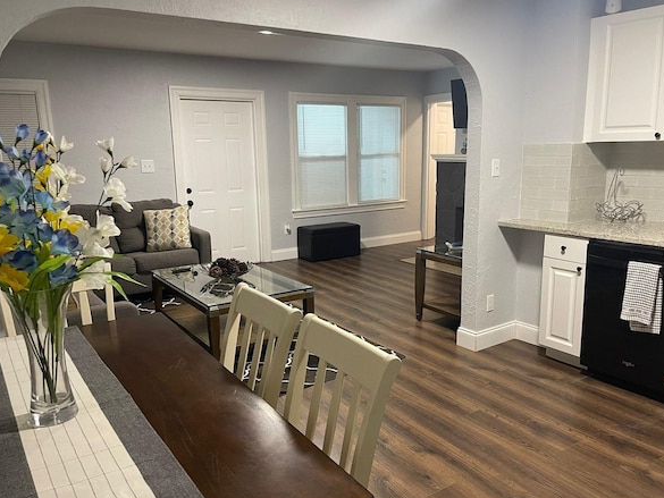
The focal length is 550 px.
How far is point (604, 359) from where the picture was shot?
318cm

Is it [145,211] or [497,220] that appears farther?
[145,211]

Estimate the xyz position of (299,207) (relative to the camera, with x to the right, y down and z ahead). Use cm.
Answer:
(-42, -54, 706)

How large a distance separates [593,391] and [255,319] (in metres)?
2.30

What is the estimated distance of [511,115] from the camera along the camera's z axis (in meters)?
3.68

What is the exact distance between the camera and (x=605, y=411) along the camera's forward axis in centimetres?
290

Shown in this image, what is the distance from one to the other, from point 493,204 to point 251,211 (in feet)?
12.0

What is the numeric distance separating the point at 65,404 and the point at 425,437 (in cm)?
183

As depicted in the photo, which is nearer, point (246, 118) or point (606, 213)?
point (606, 213)

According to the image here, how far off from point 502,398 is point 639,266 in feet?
3.41

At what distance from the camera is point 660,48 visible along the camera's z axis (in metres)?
3.06

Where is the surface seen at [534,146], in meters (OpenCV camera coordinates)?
(1.37, -0.69, 3.69)

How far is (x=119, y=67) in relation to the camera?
18.5ft

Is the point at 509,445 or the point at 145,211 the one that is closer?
the point at 509,445

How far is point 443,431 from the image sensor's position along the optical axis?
2.73 meters

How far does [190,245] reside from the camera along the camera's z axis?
5.45m

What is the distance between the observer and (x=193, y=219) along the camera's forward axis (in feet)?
20.8

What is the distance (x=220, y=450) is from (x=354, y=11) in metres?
2.41

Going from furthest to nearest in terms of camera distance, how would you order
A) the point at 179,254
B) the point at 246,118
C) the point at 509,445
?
the point at 246,118
the point at 179,254
the point at 509,445

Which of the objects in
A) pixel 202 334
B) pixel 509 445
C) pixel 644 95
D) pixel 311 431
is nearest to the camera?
pixel 311 431

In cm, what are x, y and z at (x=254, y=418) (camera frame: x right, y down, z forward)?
(-19, 42, 136)

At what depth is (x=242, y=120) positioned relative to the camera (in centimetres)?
645

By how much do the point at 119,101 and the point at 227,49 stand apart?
4.06 feet
